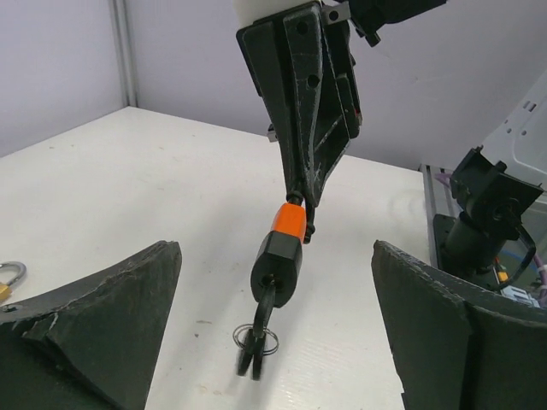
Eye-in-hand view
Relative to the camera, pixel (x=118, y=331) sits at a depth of 9.5cm.
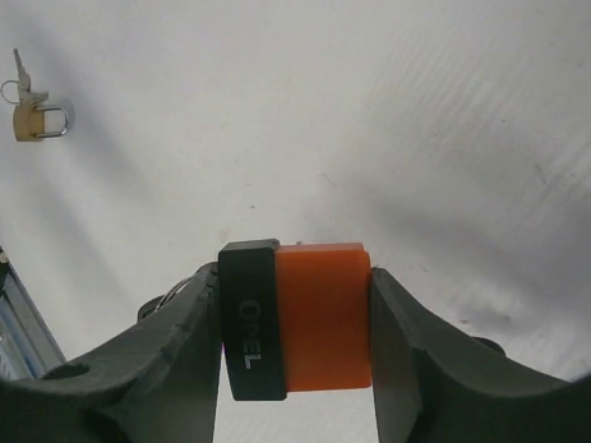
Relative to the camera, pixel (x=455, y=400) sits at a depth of 6.4cm.
